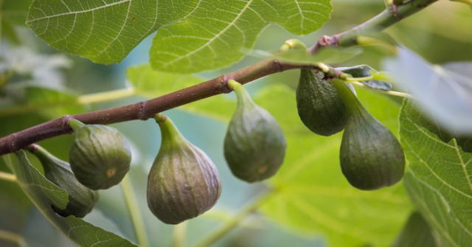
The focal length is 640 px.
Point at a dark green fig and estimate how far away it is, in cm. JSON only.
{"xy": [180, 178], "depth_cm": 39.5}
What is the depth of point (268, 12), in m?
0.442
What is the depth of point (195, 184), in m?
0.393
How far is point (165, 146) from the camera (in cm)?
41.7
